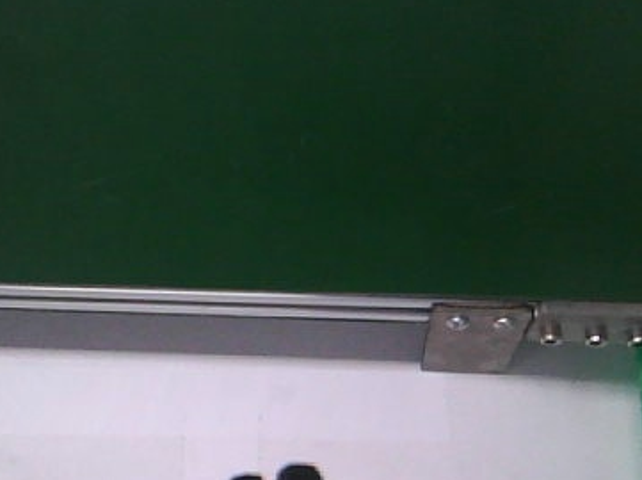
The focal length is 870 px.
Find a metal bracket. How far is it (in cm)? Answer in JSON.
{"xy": [472, 338], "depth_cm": 31.9}
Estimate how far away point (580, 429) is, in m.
0.346
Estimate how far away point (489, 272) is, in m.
0.297
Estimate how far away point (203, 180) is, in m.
0.320
